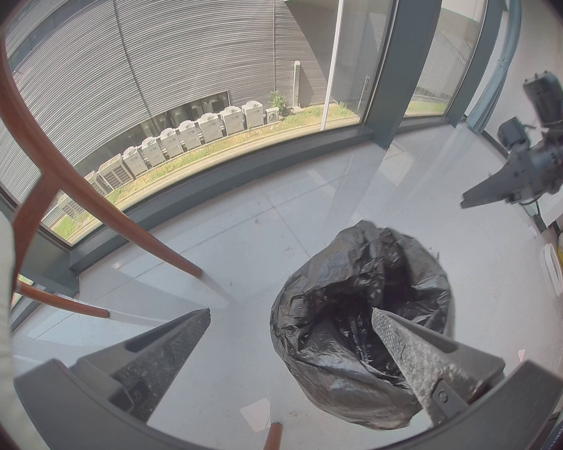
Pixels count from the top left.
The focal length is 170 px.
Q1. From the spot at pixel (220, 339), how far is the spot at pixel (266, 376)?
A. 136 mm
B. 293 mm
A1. A

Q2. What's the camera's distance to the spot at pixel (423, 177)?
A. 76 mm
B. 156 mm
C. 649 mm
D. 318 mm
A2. C

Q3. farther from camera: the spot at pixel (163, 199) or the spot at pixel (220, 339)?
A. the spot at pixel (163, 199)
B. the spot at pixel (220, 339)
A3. A

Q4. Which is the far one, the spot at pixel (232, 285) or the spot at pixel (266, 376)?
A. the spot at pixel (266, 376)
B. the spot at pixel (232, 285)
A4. B

